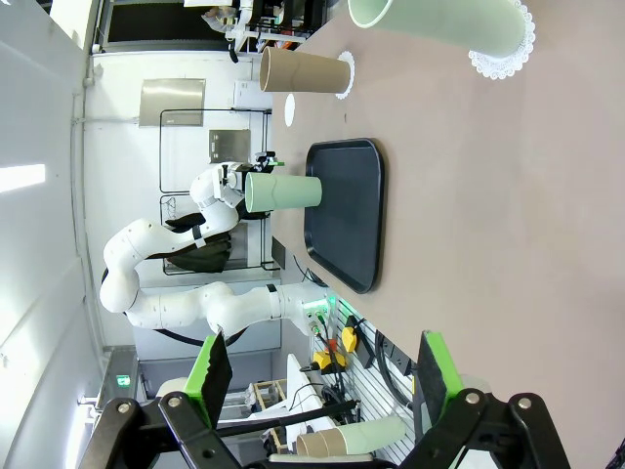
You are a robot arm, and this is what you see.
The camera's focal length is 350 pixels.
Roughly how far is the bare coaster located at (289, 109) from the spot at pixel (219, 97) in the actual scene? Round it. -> Estimated: 359 cm.
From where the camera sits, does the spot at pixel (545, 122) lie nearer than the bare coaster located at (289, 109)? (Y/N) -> Y
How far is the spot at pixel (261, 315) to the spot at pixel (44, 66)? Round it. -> Straight line: 315 cm.
